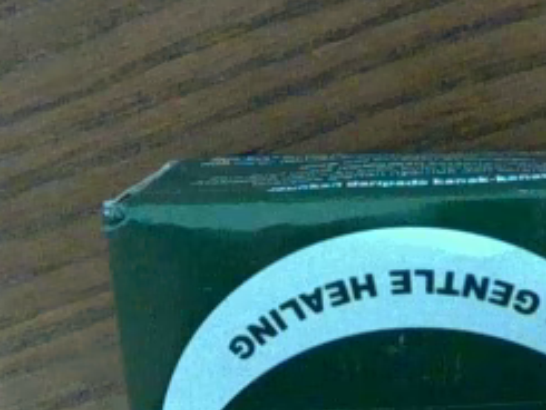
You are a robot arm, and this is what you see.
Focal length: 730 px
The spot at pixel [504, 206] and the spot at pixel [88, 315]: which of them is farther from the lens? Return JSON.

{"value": "spot at pixel [88, 315]"}

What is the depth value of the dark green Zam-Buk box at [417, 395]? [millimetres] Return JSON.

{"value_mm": 68}

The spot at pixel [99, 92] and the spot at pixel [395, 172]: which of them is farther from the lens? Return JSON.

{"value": "spot at pixel [99, 92]"}

